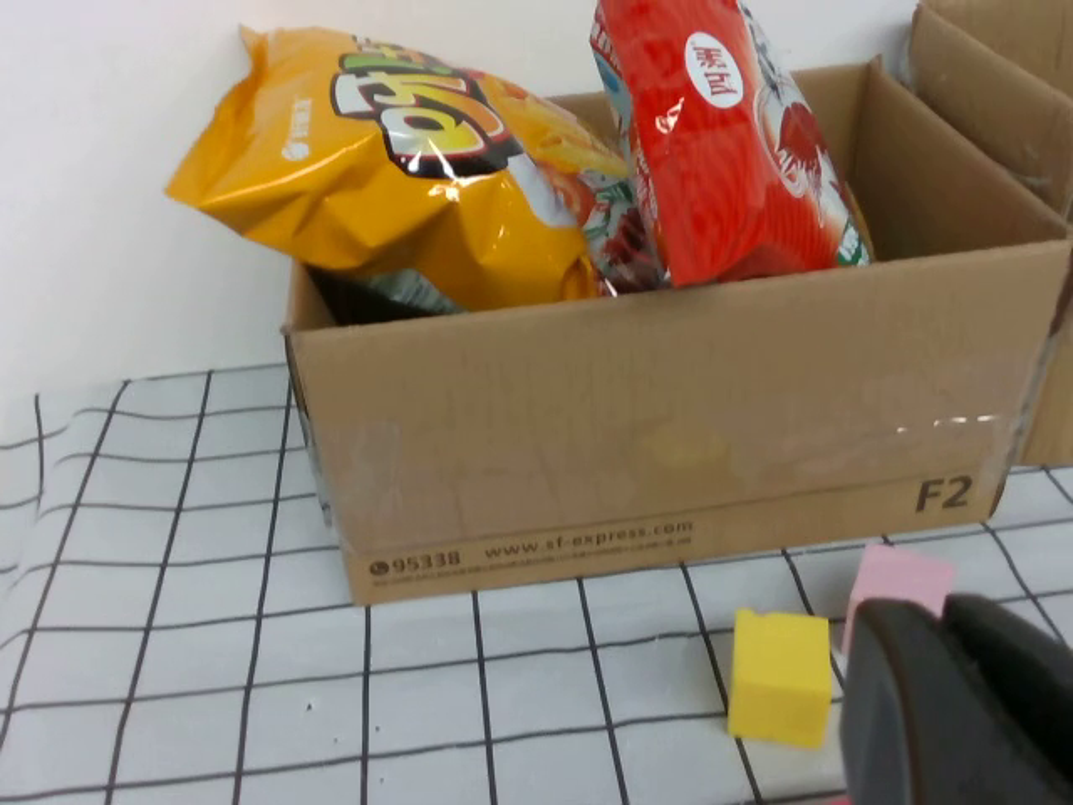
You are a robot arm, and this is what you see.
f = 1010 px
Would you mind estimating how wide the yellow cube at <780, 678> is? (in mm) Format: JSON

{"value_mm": 36}

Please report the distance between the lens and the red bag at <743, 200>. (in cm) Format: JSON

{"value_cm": 37.4}

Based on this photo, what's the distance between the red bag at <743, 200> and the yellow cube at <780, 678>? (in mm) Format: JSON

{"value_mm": 183}

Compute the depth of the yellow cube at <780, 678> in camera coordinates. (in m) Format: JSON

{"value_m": 0.394}

